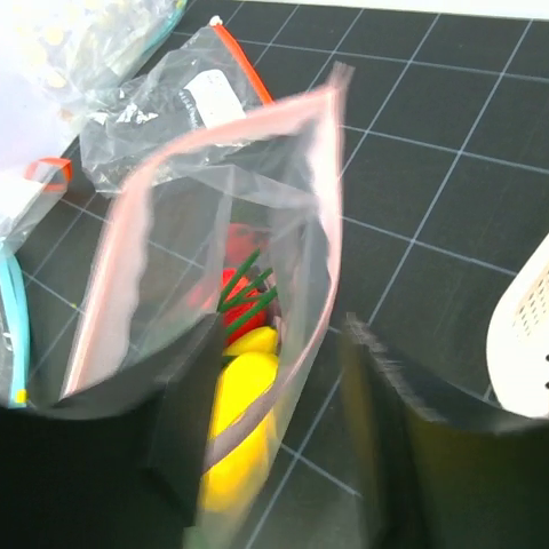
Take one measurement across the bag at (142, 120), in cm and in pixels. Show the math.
Physical span: about 24.6 cm
Edges: (81, 157), (245, 59)
Apparent span = sqrt((245 - 81)^2 + (157 - 59)^2) = 191 px
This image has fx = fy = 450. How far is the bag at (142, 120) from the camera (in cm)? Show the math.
Depth = focal length * physical span / apparent span = 450 * 24.6 / 191 = 58.0 cm
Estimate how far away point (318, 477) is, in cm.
35.3
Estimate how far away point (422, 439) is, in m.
0.06
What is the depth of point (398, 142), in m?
0.47
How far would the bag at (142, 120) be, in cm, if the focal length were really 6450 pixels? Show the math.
Depth = focal length * physical span / apparent span = 6450 * 24.6 / 191 = 830.7 cm
